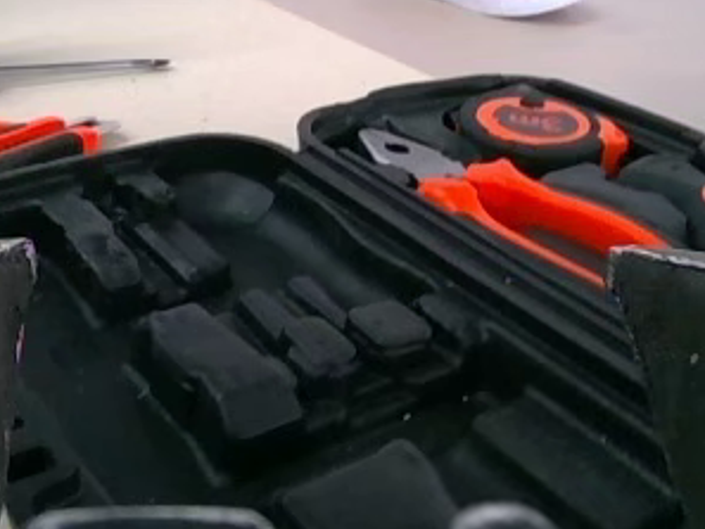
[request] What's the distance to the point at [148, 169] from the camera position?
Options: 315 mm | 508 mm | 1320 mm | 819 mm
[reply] 315 mm
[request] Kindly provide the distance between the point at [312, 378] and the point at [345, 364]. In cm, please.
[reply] 1.0 cm.
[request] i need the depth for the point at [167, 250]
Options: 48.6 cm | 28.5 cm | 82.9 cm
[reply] 28.5 cm
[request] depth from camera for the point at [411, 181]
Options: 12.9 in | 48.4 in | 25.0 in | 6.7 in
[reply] 12.9 in
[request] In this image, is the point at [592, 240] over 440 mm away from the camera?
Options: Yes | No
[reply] No
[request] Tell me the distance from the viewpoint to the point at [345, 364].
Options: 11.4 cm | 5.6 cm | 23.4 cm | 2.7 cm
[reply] 23.4 cm
